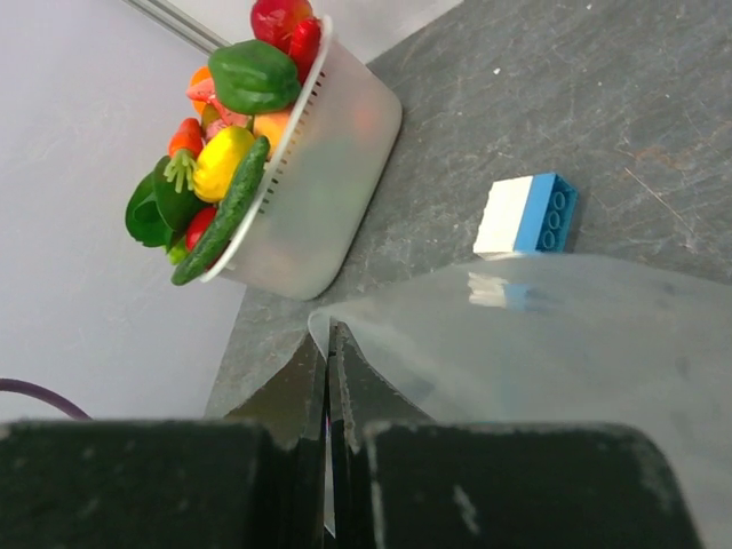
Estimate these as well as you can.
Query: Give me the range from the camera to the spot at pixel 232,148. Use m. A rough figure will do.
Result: 0.51 m
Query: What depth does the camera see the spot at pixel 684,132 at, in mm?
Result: 342 mm
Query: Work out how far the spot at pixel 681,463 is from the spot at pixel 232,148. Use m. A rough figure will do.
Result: 0.45 m
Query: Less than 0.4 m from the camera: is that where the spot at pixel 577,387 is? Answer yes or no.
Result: yes
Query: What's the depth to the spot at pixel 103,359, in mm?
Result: 753 mm
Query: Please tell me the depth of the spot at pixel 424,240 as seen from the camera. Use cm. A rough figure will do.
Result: 51 cm
